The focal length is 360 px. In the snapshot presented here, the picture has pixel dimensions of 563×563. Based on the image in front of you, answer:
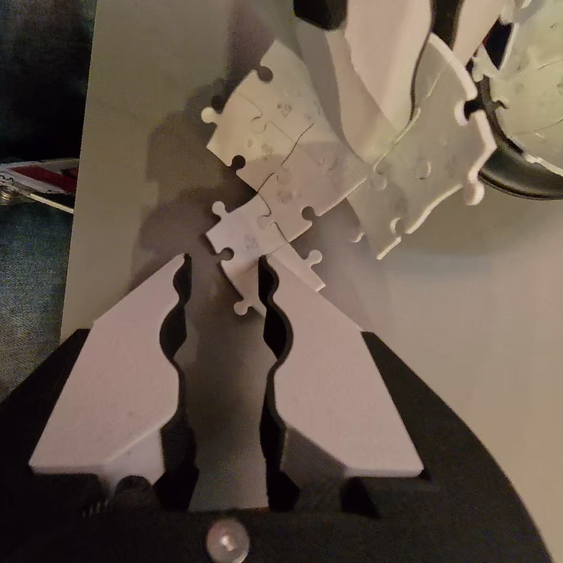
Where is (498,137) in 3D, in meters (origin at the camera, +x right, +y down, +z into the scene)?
(0.087, -0.059, 0.168)

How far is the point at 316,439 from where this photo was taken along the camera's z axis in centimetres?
6.8

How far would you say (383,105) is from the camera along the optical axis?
0.336ft

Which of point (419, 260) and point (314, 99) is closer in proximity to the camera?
point (314, 99)

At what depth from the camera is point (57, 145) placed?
25.5 cm

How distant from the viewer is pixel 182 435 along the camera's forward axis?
0.236 feet

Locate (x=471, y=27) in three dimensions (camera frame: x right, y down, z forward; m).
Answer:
(0.047, -0.064, 0.103)

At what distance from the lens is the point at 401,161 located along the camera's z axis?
123mm

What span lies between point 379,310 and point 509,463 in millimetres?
83

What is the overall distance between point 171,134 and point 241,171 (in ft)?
0.122

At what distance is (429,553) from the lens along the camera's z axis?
51 millimetres

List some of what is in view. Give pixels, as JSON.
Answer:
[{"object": "black ring stand", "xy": [521, 181]}]

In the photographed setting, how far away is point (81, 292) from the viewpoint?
0.145m

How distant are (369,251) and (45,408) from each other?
5.42 inches

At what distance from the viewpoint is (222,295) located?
15.5 centimetres

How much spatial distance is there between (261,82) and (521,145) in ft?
0.354
